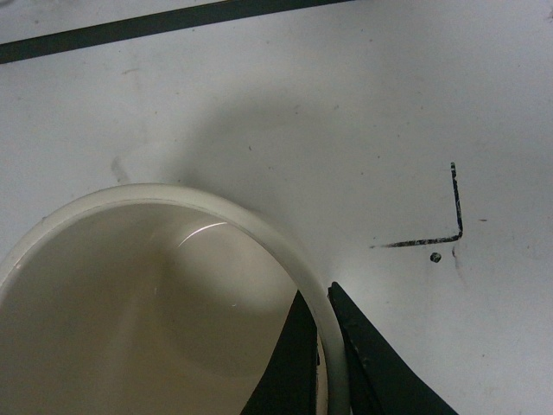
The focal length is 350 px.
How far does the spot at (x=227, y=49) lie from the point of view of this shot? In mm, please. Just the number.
175
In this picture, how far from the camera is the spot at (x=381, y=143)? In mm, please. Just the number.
163
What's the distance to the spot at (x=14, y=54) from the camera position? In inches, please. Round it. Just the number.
7
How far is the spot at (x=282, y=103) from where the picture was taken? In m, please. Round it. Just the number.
0.17
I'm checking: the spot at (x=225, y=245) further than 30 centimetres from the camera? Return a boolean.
false
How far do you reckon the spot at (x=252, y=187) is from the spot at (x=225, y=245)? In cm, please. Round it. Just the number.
3
